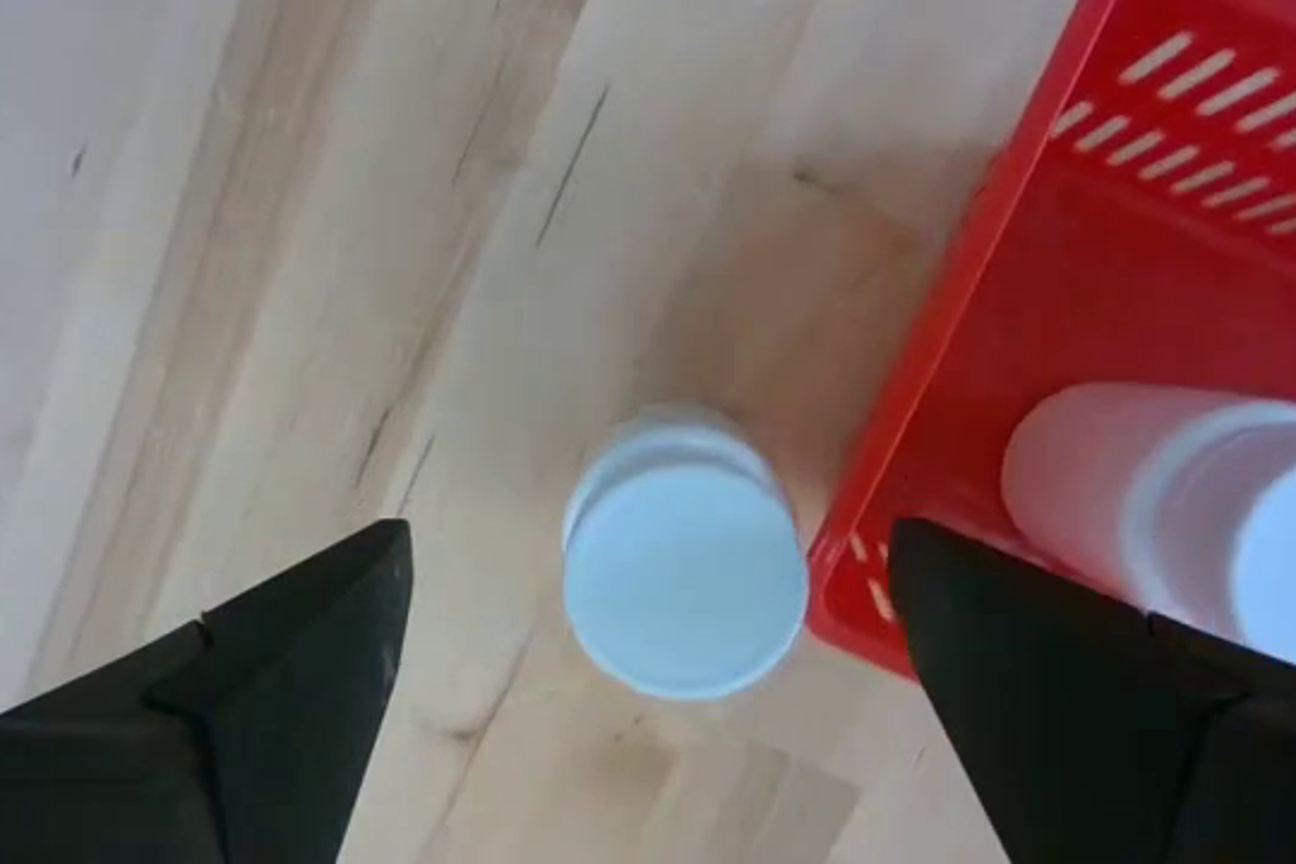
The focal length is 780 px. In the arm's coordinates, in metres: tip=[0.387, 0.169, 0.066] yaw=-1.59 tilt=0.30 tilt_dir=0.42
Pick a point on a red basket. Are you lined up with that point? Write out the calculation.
Red basket: pixel (1158, 260)
Where the gripper would land: (671, 557)
Offset right in the picture ≈ 0.100 m
Offset up in the picture ≈ 0.050 m
Picture right, in the arm's axes = (cos(yaw), sin(yaw)) = (cos(-1.59), sin(-1.59)) = (-0.019, -1.000)
Picture up, in the arm's axes = (-sin(yaw), cos(yaw)) = (1.000, -0.019)
Move = offset right * picture right + offset up * picture up = 0.100 * (-0.019, -1.000) + 0.050 * (1.000, -0.019) = (0.048, -0.101) m
Goal = tip + move = (0.387, 0.169) + (0.048, -0.101) = (0.435, 0.068) m
Length of the move = sqrt(0.048^2 + (-0.101)^2) = 0.112 m
Lined up (within 0.02 m)? 0.112 >= 0.02, so no
